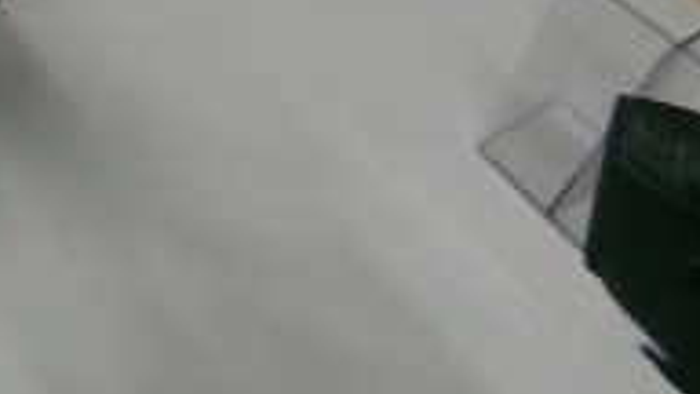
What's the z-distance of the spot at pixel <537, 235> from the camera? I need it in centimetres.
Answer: 34 centimetres
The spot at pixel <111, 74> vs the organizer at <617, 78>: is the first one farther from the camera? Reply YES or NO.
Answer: YES
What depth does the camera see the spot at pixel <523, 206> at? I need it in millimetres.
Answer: 345 millimetres
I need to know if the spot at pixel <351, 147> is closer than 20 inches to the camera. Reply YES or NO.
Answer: YES
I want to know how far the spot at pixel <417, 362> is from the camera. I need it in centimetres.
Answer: 29 centimetres
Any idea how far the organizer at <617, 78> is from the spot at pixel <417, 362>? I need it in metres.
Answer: 0.12 metres
